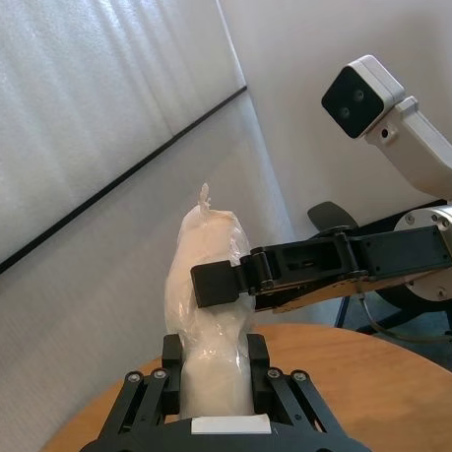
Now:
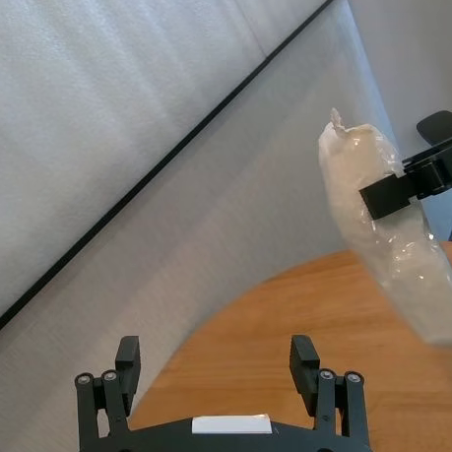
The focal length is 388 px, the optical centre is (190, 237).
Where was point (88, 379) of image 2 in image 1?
on the gripper
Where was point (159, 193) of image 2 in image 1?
[47, 259]
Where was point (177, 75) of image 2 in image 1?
[81, 141]
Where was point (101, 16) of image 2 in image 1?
[3, 74]
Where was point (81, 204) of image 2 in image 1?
out of view
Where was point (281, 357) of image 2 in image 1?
hidden
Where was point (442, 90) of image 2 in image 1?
[327, 183]
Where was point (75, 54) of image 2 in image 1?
out of view
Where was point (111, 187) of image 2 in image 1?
out of view
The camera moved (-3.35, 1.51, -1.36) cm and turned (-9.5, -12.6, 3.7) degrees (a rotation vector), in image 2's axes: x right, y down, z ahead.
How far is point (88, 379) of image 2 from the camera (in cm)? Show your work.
Same point in image 1: it moves with the camera, so can't triangulate
Depth by eye ≈ 13.8 cm
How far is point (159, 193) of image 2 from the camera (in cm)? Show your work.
Same point in image 1: (47, 259)
Lens distortion: small
Corrected for the turn = (47, 259) rotated by (9.5, 12.6, -3.7) degrees = (137, 201)
Parallax in x = 137 − 159 = -22 px
Pixels from centre = 137 − 190 = -53 px
Depth = (focal length × move right − pixels from centre × move ahead) ÷ parallax = (388 × (-3.35) − (-53) × (-1.36)) ÷ (-22) = (-1299.8 − 72.08) ÷ (-22) = -1371.88 ÷ (-22) = 62.4 cm
